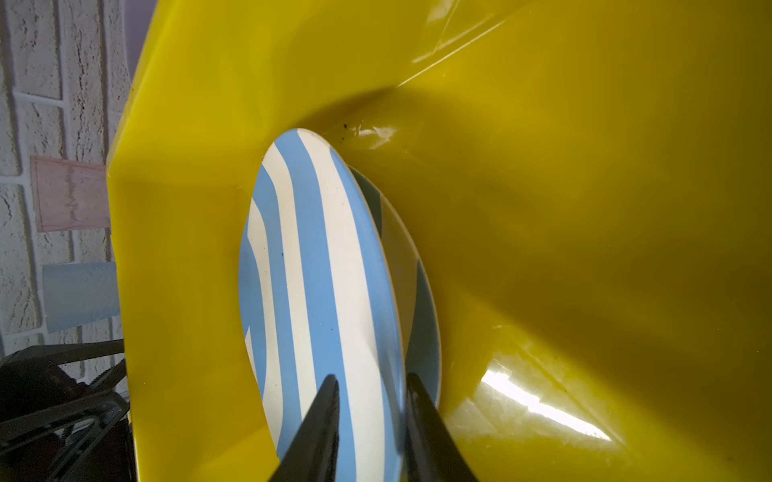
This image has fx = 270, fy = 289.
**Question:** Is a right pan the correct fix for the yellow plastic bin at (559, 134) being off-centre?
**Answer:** yes

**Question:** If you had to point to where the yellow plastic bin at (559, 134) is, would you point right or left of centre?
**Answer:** right

